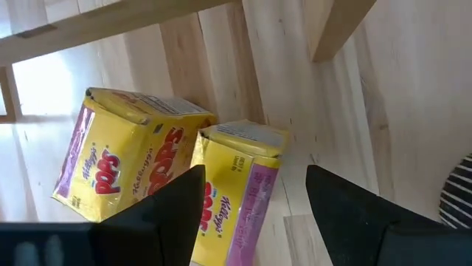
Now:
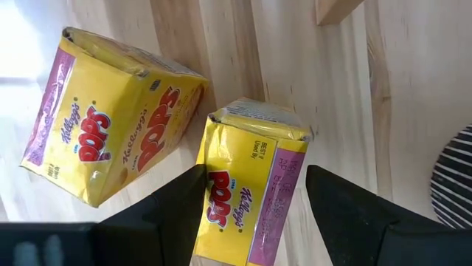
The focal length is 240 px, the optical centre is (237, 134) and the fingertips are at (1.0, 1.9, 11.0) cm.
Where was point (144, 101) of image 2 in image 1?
[149, 142]
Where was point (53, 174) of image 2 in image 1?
[76, 204]
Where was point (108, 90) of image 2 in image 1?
[117, 136]
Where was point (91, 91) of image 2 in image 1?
[105, 138]
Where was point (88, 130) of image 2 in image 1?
[103, 168]
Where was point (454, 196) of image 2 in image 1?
[460, 225]
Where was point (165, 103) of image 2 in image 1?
[170, 140]
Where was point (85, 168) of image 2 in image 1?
[100, 199]
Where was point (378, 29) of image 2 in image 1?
[370, 64]
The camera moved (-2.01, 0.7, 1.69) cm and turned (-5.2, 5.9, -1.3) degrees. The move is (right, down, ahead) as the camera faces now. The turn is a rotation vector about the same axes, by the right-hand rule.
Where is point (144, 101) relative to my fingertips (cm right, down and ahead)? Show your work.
Match in image 1: (149, 142)
Lens distortion: small
Without the rotation = (149, 142) rotated by (5.2, -5.9, 1.3) degrees = (120, 118)
Parallax in x = 120 - 144 = -24 px
Pixels from centre = 120 - 237 = -117 px
Depth = (focal length · move right - pixels from centre · move ahead) / parallax = (240 · (-2.01) - (-117) · 1.69) / (-24) = (-482.4 - (-197.73)) / (-24) = -284.67 / (-24) = 11.9 cm
Right of the camera = (x - centre x) · depth / focal length = (144 - 237) · 11.9 / 240 = -4.6 cm
Down from the camera = (y - centre y) · depth / focal length = (101 - 134) · 11.9 / 240 = -1.6 cm
Offset = (right, down, depth) - fingertips = (-4.6, -1.6, 11.9) - (1.0, 1.9, 11.0) = (-5.6, -3.5, 0.9) cm
If I closed now, would that point be between the fingertips? no
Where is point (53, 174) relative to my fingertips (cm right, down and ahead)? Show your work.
Match in image 1: (76, 204)
Lens distortion: small
Without the rotation = (76, 204) rotated by (5.2, -5.9, 1.3) degrees = (40, 181)
Parallax in x = 40 - 53 = -13 px
Pixels from centre = 40 - 237 = -197 px
Depth = (focal length · move right - pixels from centre · move ahead) / parallax = (240 · (-2.01) - (-197) · 1.69) / (-13) = (-482.4 - (-332.93)) / (-13) = -149.47 / (-13) = 11.5 cm
Right of the camera ≈ -9.0 cm
Down from the camera ≈ 1.9 cm
Offset = (right, down, depth) - fingertips = (-9.0, 1.9, 11.5) - (1.0, 1.9, 11.0) = (-10.0, 0.0, 0.5) cm
If I closed now, would that point be between the fingertips? no
